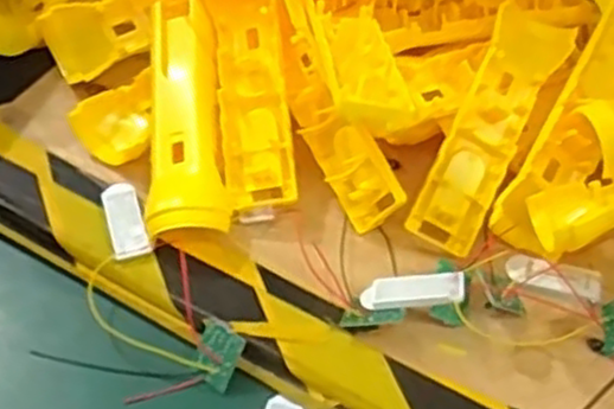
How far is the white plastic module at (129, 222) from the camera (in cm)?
50.8
